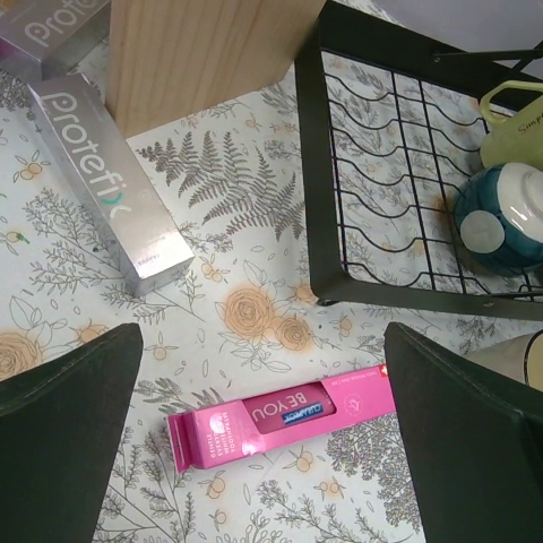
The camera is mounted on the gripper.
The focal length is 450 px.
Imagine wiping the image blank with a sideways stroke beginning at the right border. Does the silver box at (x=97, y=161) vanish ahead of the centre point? no
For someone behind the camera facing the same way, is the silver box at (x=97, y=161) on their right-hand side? no
